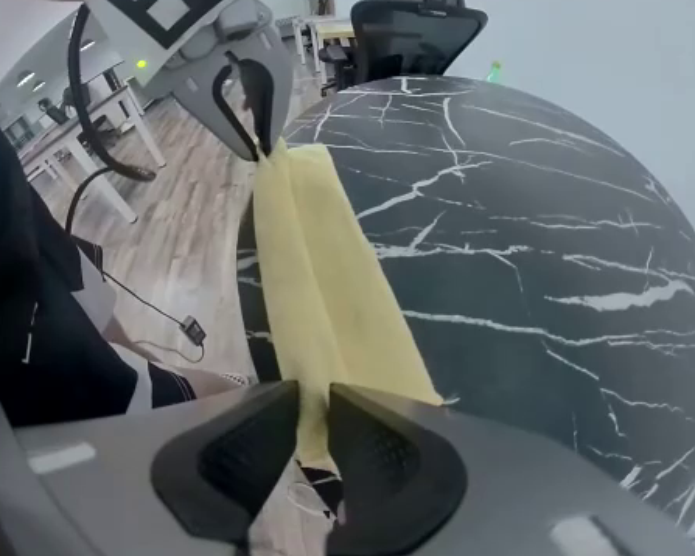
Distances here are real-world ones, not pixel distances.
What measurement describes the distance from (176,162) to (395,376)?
230.6cm

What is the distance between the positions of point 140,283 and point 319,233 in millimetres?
1340

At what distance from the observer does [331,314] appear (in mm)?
141

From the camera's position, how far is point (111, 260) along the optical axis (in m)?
1.052

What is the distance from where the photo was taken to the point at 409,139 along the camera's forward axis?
0.835 feet

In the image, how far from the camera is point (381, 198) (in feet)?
0.659

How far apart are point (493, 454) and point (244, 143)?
24.9 centimetres

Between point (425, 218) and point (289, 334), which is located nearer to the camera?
point (289, 334)

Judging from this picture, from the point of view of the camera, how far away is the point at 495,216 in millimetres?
189

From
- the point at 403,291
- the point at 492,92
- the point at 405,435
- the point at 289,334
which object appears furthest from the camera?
the point at 492,92

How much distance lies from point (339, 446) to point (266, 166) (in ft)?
0.710

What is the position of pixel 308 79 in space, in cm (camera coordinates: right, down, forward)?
(-43.4, -256.2, 243.5)

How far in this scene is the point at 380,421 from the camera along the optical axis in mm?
76

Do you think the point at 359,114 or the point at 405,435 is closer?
the point at 405,435

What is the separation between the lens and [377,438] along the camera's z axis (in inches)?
2.99

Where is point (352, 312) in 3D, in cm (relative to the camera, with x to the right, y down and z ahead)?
(0.3, 2.1, 14.3)

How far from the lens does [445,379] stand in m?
0.126

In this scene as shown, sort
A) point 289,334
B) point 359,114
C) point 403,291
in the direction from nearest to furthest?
point 289,334, point 403,291, point 359,114

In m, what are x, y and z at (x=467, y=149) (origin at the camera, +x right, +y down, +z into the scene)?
(0.144, -0.148, 0.243)

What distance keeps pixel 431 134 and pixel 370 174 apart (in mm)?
121

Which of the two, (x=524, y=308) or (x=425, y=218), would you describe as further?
(x=425, y=218)

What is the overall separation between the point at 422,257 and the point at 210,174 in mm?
1770

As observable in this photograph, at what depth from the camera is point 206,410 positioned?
65 mm
